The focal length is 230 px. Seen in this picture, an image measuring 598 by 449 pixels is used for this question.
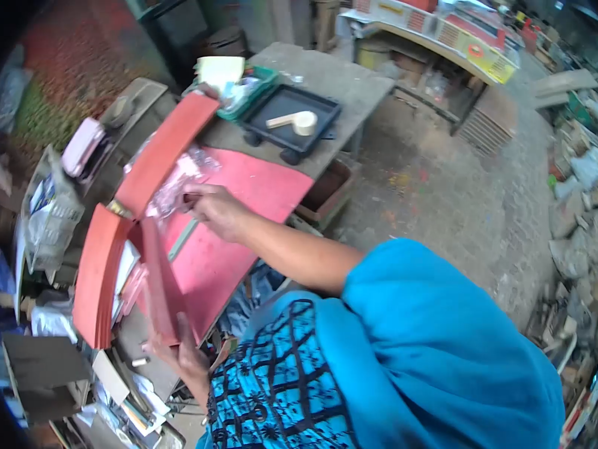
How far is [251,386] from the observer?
18.3 cm

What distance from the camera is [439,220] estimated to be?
1199 mm

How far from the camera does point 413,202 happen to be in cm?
125.5

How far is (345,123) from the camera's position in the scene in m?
0.652

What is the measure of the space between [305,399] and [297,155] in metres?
0.573

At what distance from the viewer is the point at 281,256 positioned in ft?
0.938

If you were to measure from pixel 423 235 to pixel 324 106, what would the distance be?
0.978 meters

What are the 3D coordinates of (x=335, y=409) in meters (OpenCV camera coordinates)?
(0.021, 0.118, 0.110)

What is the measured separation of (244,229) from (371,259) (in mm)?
163

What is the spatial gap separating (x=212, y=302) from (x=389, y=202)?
109.3 centimetres

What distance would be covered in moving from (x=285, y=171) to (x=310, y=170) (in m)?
0.067

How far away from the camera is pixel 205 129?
0.768 m

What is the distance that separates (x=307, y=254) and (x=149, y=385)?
732 mm

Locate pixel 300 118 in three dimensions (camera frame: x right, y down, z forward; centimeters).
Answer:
(-0.1, -29.5, 59.2)

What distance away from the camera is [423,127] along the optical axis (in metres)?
1.360

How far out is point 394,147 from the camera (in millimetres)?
1359

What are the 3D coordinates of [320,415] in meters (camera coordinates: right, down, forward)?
(0.011, 0.123, 0.110)

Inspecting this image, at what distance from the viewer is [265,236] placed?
0.947ft
